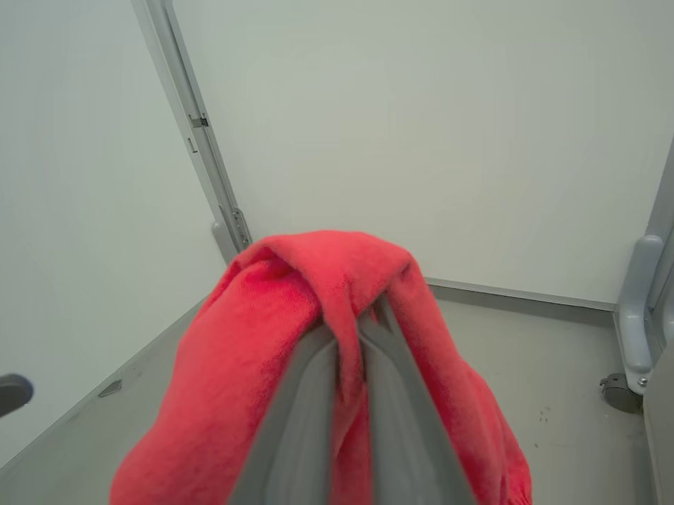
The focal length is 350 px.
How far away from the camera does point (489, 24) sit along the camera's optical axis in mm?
537

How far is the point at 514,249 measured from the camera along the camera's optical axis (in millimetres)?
710

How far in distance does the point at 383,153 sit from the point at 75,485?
0.888 meters

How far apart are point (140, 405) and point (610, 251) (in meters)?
1.019

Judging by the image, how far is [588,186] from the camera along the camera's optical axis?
59.2 centimetres

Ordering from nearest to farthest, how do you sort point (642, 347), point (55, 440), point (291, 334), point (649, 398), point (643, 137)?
point (291, 334)
point (649, 398)
point (643, 137)
point (642, 347)
point (55, 440)

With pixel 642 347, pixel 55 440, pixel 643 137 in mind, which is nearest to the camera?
pixel 643 137

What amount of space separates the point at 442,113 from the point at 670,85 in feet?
1.089

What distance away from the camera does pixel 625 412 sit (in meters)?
0.561

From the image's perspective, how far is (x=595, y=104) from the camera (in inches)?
20.81

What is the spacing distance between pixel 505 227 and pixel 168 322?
80.4cm

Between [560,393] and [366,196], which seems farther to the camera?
[366,196]

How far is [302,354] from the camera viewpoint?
0.273 ft

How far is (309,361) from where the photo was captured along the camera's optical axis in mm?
81

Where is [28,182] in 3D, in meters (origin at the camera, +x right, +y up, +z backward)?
(-0.529, 0.120, -0.574)

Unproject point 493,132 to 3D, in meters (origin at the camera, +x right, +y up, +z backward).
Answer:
(0.282, 0.216, -0.617)

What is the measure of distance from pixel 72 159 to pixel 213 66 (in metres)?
0.382

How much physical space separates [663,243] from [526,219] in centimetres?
21.8

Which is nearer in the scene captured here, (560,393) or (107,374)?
(560,393)

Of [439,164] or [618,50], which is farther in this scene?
[439,164]

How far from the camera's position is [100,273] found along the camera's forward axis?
0.698 meters

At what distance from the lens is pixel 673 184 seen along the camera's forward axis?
1.752 ft

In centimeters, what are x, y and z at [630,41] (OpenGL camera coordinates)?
(42.2, 30.3, -47.2)
